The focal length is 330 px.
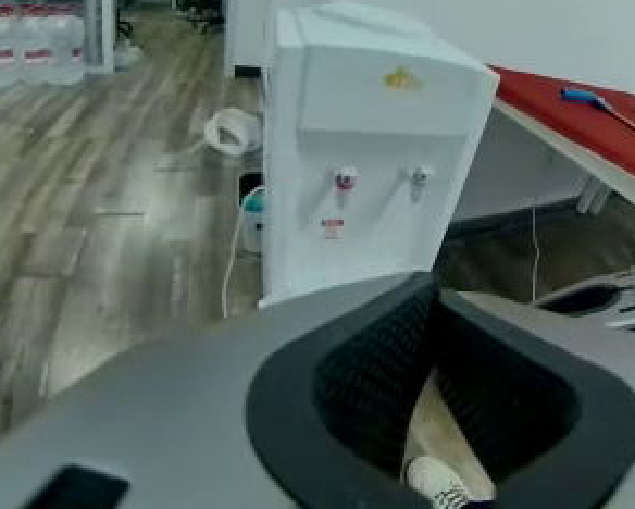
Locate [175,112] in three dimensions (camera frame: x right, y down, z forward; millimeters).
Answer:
(-950, -831, 2018)

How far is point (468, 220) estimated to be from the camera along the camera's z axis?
1.244 m

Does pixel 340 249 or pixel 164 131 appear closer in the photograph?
pixel 340 249

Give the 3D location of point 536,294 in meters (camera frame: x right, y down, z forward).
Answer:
(0.768, 0.196, 1.070)

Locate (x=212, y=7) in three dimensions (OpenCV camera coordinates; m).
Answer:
(-1.621, -3.036, 3.663)

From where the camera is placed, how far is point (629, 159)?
0.366 meters

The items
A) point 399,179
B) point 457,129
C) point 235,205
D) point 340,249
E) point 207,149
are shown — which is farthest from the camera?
point 207,149

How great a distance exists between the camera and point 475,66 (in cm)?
32.2

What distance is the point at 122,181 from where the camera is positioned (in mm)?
1476

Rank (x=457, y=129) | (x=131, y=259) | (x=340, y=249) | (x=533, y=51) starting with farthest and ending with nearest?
(x=131, y=259)
(x=533, y=51)
(x=340, y=249)
(x=457, y=129)

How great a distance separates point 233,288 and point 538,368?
1114 mm

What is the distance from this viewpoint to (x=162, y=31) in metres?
3.533

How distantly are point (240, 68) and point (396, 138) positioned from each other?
2685 millimetres

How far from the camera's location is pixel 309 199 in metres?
0.463

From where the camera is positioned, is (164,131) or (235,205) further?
(164,131)

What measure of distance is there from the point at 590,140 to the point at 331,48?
49.2 centimetres

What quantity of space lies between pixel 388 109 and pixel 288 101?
0.116 metres

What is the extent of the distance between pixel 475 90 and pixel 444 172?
0.448 feet

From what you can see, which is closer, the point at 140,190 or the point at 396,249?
the point at 396,249

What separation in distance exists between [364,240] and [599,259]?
129.6 cm

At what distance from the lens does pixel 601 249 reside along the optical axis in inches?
47.19

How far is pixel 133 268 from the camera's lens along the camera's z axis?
3.750 ft

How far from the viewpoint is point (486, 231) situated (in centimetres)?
130.2
